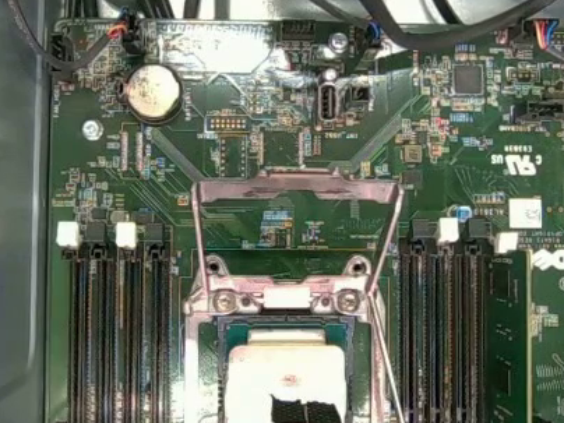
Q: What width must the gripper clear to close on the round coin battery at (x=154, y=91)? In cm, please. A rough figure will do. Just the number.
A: 2
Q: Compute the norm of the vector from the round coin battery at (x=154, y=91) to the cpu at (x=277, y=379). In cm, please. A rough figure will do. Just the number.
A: 12
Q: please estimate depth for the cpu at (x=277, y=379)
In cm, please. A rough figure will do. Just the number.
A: 20
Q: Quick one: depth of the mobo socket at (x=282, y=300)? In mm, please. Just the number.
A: 208
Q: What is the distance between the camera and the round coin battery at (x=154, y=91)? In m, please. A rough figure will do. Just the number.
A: 0.21
